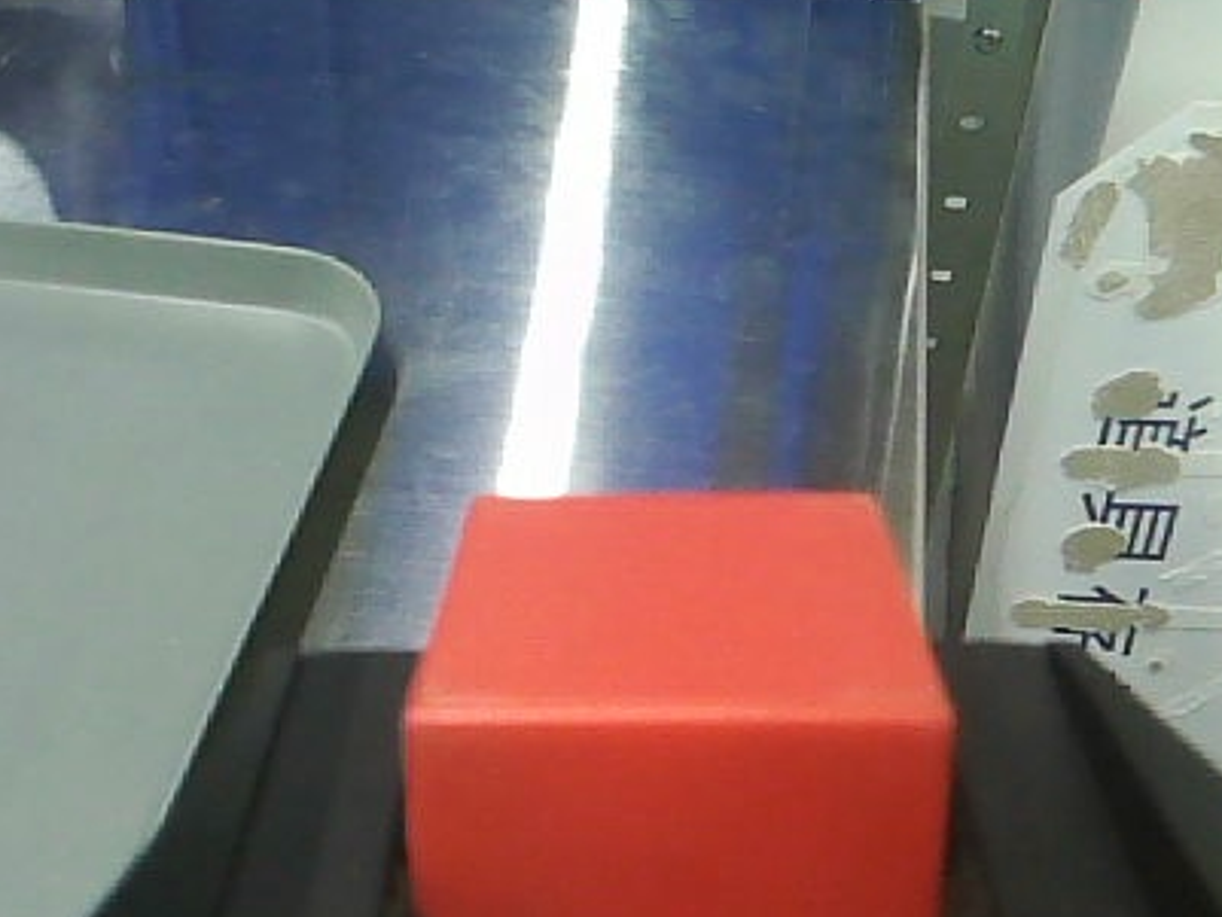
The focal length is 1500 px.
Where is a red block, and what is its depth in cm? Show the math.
Position in the image: (681, 726)
Edges: (409, 808), (946, 808)
Span in the image = 946 - 409 = 537 px
Real span ≈ 3.1 cm
Depth = focal length * real span / span in the image = 1500 * 3.1 / 537 = 8.7 cm
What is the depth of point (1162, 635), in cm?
103.7
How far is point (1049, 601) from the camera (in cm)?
102.5
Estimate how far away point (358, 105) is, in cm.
51.0
